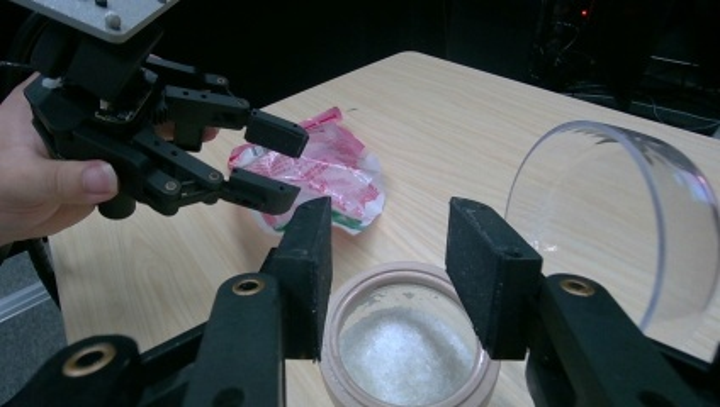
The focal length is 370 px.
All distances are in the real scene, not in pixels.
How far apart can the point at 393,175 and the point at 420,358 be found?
246 mm

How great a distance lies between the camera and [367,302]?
7.29 inches

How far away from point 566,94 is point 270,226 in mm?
1854

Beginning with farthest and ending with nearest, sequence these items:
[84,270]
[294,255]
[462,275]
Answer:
[84,270]
[462,275]
[294,255]

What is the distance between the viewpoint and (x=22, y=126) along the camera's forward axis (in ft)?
0.626

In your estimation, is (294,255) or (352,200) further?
(352,200)

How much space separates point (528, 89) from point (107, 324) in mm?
559

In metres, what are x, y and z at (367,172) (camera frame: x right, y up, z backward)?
(0.008, 0.030, -0.361)

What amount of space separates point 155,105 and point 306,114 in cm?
32.7

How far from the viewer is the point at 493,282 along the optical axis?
0.075 metres

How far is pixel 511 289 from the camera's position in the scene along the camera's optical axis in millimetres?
73

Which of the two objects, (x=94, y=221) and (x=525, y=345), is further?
(x=94, y=221)

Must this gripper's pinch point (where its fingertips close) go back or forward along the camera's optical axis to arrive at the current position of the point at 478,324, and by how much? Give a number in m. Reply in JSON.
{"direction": "back", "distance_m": 0.029}

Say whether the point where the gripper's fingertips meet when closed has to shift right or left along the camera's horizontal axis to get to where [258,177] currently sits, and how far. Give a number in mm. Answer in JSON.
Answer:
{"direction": "left", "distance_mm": 66}

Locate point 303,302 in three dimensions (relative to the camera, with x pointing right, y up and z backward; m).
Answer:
(-0.011, -0.020, -0.074)

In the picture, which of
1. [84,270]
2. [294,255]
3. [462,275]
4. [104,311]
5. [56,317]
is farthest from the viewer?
[56,317]

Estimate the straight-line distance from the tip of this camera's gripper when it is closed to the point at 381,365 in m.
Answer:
0.093

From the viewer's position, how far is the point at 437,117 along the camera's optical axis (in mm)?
483

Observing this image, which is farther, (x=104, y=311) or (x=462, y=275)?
(x=104, y=311)

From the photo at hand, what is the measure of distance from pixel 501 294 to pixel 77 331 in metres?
0.340

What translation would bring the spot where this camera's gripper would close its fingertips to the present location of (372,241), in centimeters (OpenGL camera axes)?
(0.3, -2.8, -21.7)

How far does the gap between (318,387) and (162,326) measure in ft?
0.447

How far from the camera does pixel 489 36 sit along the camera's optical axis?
1503 mm

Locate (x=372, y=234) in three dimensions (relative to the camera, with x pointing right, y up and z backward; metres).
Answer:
(0.012, -0.029, -0.336)

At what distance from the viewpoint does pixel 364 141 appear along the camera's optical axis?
17.93 inches

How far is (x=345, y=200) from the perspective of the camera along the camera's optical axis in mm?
347

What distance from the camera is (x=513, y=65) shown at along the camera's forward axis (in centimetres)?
152.5
